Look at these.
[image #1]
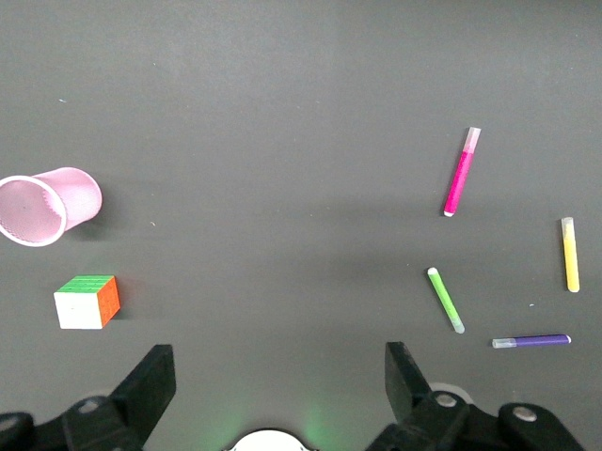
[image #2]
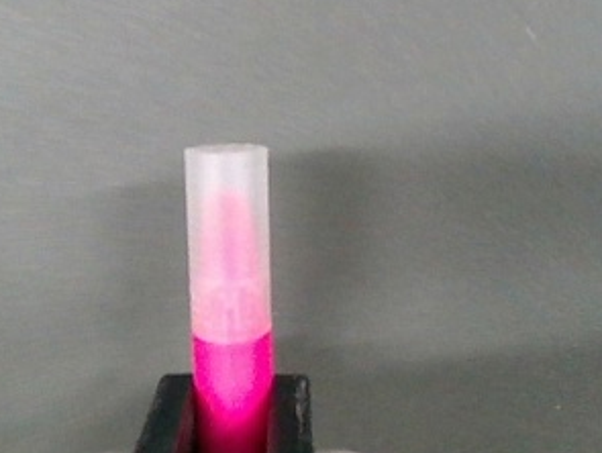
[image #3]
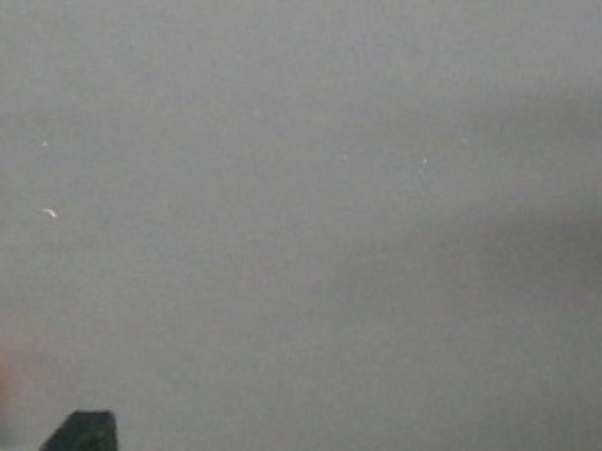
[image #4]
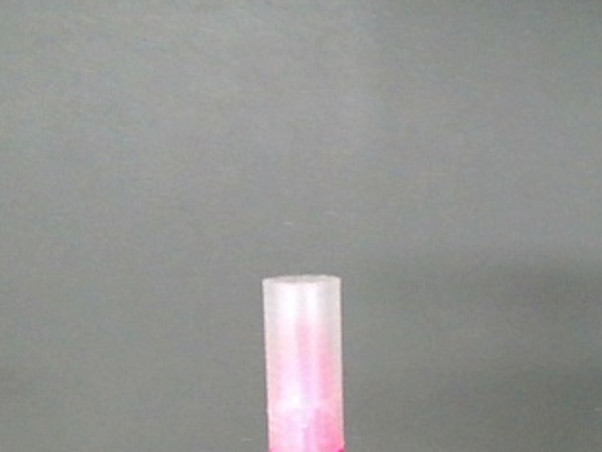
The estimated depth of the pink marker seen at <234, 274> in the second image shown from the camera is 144 millimeters.
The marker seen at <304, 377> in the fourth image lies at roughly 142 millimeters from the camera.
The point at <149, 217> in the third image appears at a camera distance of 585 millimeters.
